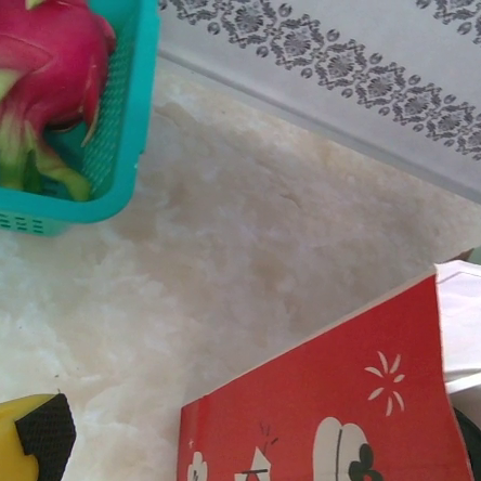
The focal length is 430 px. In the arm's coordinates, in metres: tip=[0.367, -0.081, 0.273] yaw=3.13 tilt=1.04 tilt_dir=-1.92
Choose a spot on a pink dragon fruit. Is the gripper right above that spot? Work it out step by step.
Pink dragon fruit: pixel (36, 54)
Spot straight below the gripper: (96, 468)
Offset right in the image ≈ -0.105 m
Offset up in the image ≈ 0.250 m
Image right, in the arm's axes = (cos(yaw), sin(yaw)) = (cos(3.13), sin(3.13)) = (-1.000, 0.012)
Image up, in the arm's axes = (-sin(yaw), cos(yaw)) = (-0.012, -1.000)
Move = offset right × image right + offset up × image up = -0.105 × (-1.000, 0.012) + 0.250 × (-0.012, -1.000) = (0.102, -0.251) m
Target = tip + move = (0.367, -0.081) + (0.102, -0.251) = (0.469, -0.332) m
Length of the move = √(0.102² + (-0.251)²) = 0.271 m
Lined up (within 0.02 m)? 0.271 ≥ 0.02, so no
